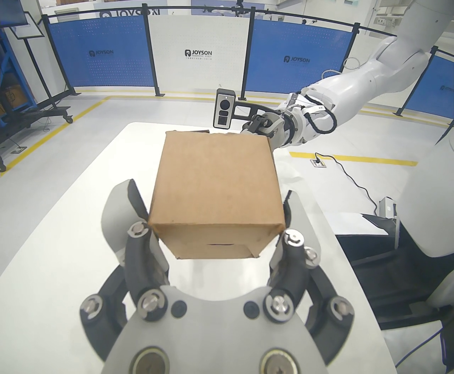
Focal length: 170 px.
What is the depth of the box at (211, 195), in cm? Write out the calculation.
Actual size ~ 7.7 cm
Endpoints: (153, 195), (280, 195)
Size in the image = 280 - 153 = 127 px
Depth = focal length * actual size / size in the image = 170 * 7.7 / 127 = 10.3 cm
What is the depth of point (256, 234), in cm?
10.7
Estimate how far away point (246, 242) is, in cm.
11.8
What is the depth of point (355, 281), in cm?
28.2
